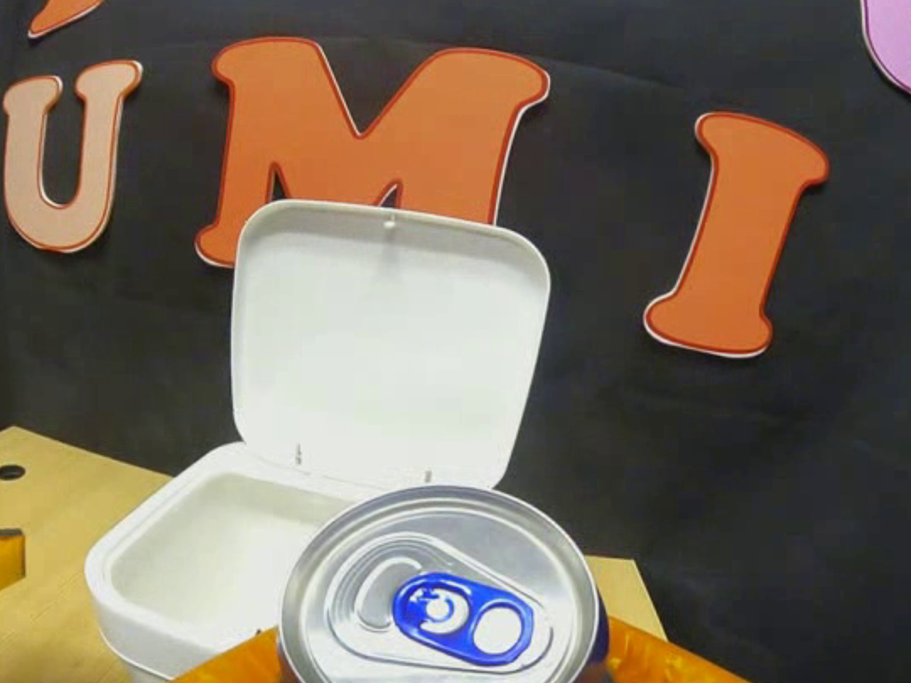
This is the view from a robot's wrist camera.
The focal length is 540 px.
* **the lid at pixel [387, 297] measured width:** 18.0 centimeters
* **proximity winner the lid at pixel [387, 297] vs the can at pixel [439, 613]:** the can
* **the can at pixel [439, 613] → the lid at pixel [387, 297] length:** 22.6 centimeters
